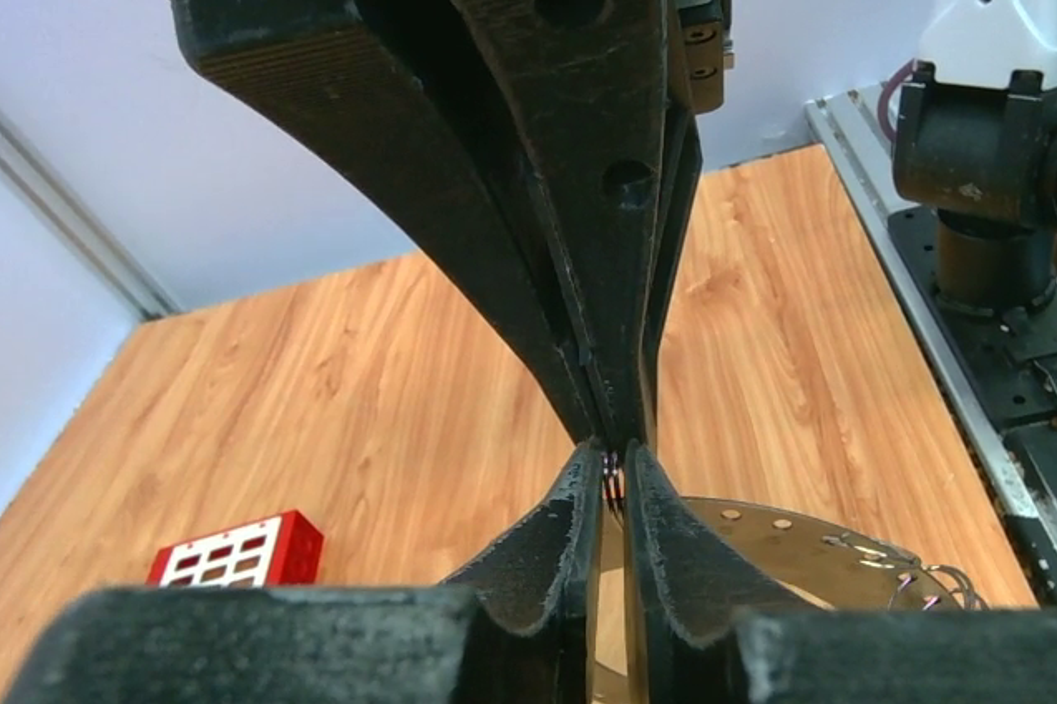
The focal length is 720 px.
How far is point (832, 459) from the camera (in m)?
0.390
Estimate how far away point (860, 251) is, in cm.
50.4
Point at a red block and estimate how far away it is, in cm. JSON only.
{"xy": [264, 552], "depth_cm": 41.4}
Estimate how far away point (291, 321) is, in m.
0.657
